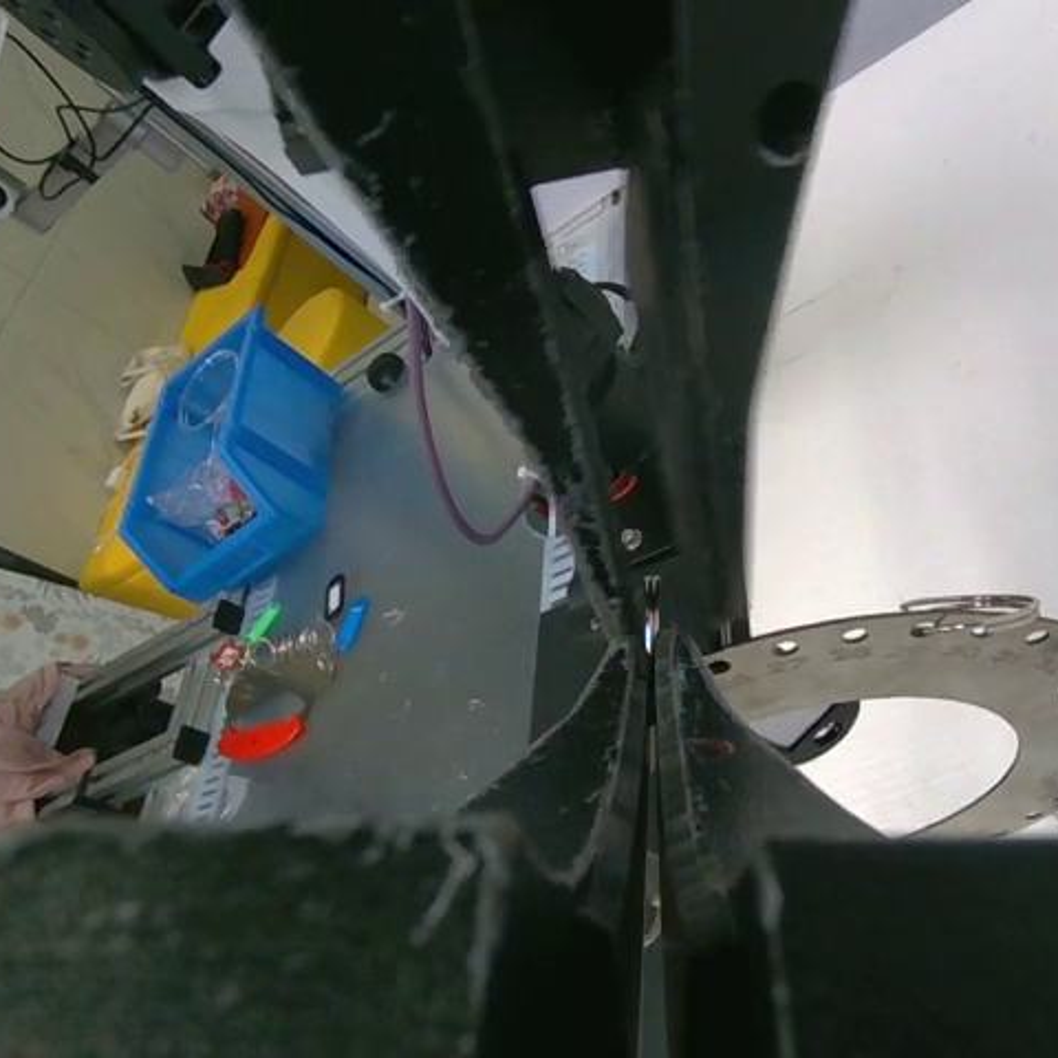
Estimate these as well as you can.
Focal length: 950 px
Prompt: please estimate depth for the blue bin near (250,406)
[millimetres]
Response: About 842 millimetres.

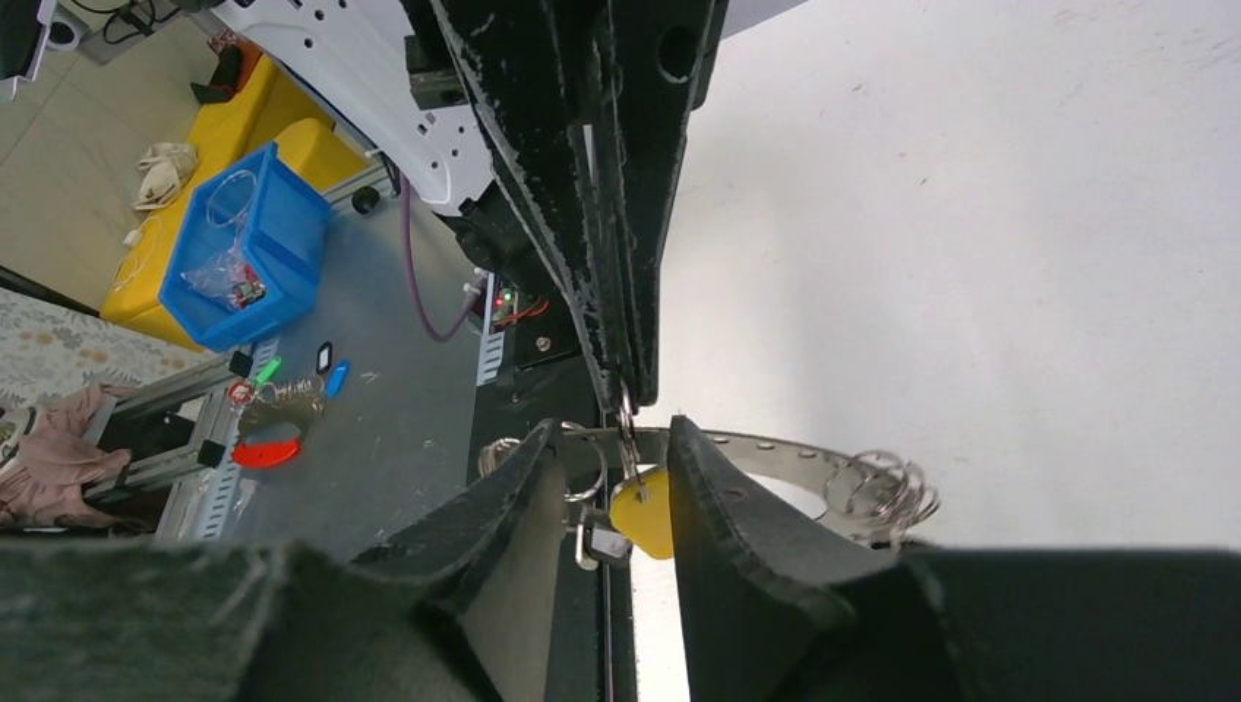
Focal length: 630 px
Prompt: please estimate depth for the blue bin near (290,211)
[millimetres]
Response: About 833 millimetres.

